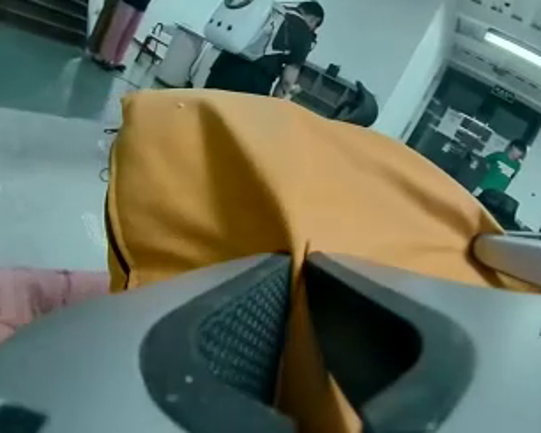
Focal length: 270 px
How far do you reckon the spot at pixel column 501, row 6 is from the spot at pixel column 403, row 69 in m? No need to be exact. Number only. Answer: 1.5
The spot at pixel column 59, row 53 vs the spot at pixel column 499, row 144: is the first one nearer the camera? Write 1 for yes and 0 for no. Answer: 1
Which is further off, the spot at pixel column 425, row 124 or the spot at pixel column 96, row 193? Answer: spot at pixel column 425, row 124
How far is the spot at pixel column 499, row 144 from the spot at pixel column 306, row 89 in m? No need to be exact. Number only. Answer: 3.4
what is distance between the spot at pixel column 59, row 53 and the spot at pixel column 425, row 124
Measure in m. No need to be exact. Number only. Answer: 5.1
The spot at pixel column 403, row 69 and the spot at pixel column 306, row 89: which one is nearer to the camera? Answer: spot at pixel column 403, row 69
